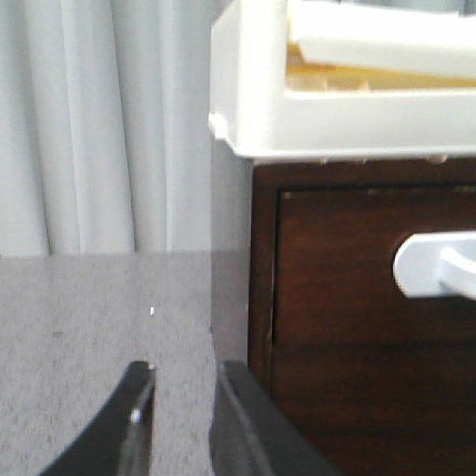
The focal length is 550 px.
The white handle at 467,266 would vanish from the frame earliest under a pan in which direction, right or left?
left
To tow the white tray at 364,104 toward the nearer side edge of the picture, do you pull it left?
no
